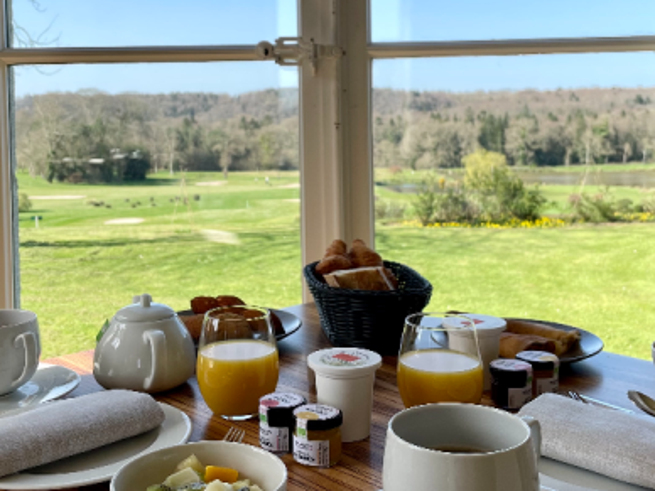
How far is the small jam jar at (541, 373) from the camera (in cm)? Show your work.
Endpoints: (536, 350), (536, 396)
Physical size ≈ 6.3 cm
Apparent size = 396 - 350 = 46 px
Focal length ≈ 720 px
Depth = focal length · physical size / apparent size = 720 · 6.3 / 46 = 98.6 cm
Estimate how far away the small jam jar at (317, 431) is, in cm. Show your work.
Endpoints: (317, 403), (317, 467)
Physical size ≈ 6.8 cm
Apparent size = 467 - 403 = 64 px
Depth = focal length · physical size / apparent size = 720 · 6.8 / 64 = 76.5 cm
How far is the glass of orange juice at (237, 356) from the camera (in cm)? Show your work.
Endpoints: (237, 305), (237, 420)
Physical size ≈ 14.5 cm
Apparent size = 420 - 305 = 115 px
Depth = focal length · physical size / apparent size = 720 · 14.5 / 115 = 90.8 cm
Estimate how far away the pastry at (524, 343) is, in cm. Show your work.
Endpoints: (499, 345), (555, 345)
Physical size ≈ 8.6 cm
Apparent size = 555 - 499 = 56 px
Depth = focal length · physical size / apparent size = 720 · 8.6 / 56 = 110.6 cm
